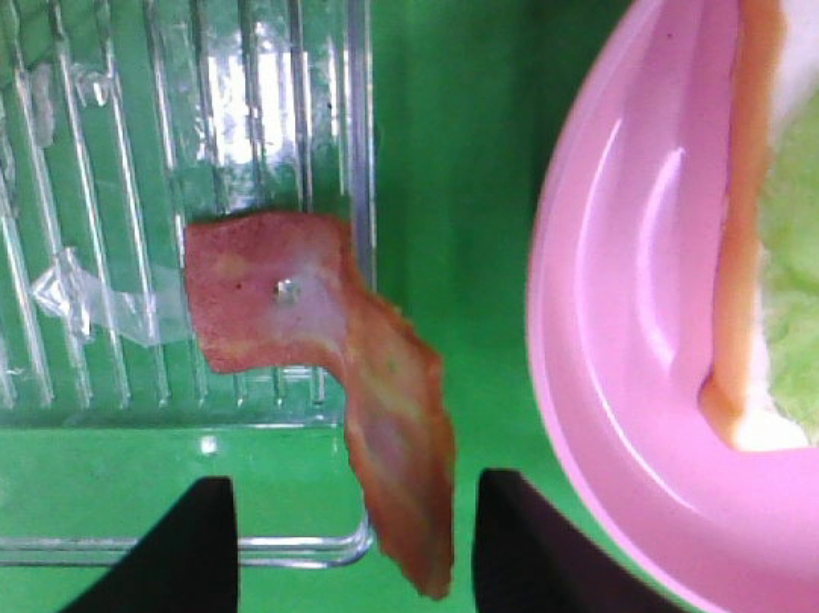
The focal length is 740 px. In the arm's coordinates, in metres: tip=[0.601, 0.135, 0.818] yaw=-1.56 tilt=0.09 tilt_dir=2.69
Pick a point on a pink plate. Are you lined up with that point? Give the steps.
Pink plate: pixel (734, 528)
Spot straight below the gripper: (351, 481)
Gap right in the image ≈ 0.104 m
Gap up in the image ≈ -0.056 m
Image right, in the arm's axes = (cos(yaw), sin(yaw)) = (cos(-1.56), sin(-1.56)) = (0.011, -1.000)
Image up, in the arm's axes = (-sin(yaw), cos(yaw)) = (1.000, 0.011)
Move = gap right × image right + gap up × image up = 0.104 × (0.011, -1.000) + (-0.056) × (1.000, 0.011) = (-0.055, -0.105) m
Target = tip + move = (0.601, 0.135) + (-0.055, -0.105) = (0.546, 0.030) m
Distance to move = √((-0.055)² + (-0.105)²) = 0.119 m
Lined up (within 0.02 m)? 0.119 ≥ 0.02, so no
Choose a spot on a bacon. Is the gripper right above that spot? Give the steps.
Bacon: pixel (280, 295)
Spot straight below the gripper: (351, 481)
Gap right in the image ≈ -0.021 m
Gap up in the image ≈ 0.005 m
Image right, in the arm's axes = (cos(yaw), sin(yaw)) = (cos(-1.56), sin(-1.56)) = (0.011, -1.000)
Image up, in the arm's axes = (-sin(yaw), cos(yaw)) = (1.000, 0.011)
Move = gap right × image right + gap up × image up = -0.021 × (0.011, -1.000) + 0.005 × (1.000, 0.011) = (0.005, 0.021) m
Target = tip + move = (0.601, 0.135) + (0.005, 0.021) = (0.606, 0.156) m
Distance to move = √(0.005² + 0.021²) = 0.022 m
Lined up (within 0.02 m)? 0.022 ≥ 0.02, so no
